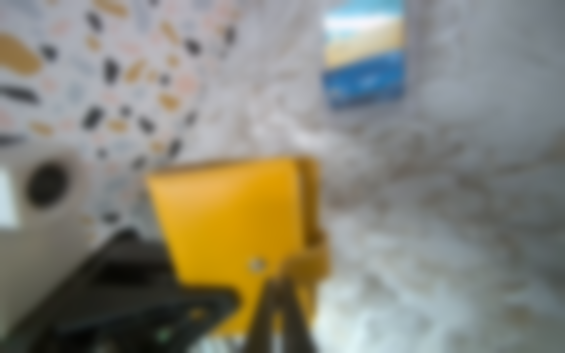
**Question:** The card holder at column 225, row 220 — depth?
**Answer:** 9.4 centimeters, roughly.

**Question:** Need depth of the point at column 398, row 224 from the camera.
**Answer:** It's roughly 21.1 centimeters from the lens.

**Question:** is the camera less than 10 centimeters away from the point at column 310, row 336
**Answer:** yes

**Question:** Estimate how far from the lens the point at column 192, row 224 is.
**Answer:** Roughly 9.5 centimeters.

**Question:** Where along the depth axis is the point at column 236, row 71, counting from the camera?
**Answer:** Roughly 47.2 centimeters.

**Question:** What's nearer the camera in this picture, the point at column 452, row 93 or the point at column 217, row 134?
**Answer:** The point at column 452, row 93 is nearer.

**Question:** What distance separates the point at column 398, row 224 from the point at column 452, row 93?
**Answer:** About 14.5 centimeters.

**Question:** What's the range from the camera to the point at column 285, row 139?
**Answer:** About 33.1 centimeters from the camera.

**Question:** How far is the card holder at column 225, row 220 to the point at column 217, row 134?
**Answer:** Approximately 38.7 centimeters.

